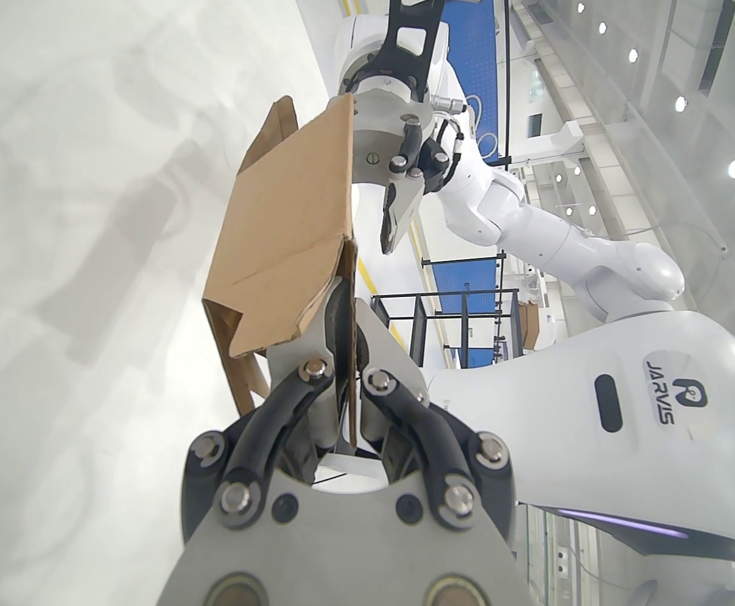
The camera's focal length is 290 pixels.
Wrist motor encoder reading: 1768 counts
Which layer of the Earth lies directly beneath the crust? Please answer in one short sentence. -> The mantle lies directly beneath the Earth's crust.
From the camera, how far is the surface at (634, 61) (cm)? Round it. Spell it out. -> three hundred sixty-five centimetres
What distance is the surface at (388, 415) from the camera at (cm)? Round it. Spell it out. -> eight centimetres
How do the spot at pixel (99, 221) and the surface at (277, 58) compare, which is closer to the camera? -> the spot at pixel (99, 221)
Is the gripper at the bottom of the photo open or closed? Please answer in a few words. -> Closed on the cardboard.
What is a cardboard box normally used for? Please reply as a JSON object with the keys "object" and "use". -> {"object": "cardboard box", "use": "packing, storing and transporting goods"}
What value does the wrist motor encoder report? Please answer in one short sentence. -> The wrist motor encoder reports 1768 counts.
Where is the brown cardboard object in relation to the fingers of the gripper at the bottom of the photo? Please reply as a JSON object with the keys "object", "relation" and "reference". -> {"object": "brown cardboard object", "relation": "held between", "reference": "gripper fingers"}
